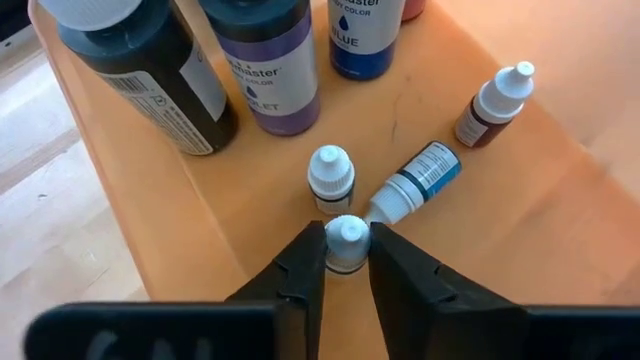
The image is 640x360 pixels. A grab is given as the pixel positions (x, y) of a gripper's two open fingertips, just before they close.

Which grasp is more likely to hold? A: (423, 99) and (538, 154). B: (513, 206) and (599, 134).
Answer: A

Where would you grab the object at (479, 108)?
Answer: [[424, 131], [539, 105]]

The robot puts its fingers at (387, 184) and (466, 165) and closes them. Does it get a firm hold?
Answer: No

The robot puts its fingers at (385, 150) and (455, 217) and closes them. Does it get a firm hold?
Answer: Yes

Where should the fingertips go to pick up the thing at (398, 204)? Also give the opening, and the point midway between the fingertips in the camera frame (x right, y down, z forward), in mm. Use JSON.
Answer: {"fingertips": [[389, 162], [438, 213]], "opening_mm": 32, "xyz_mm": [41, 2, 147]}

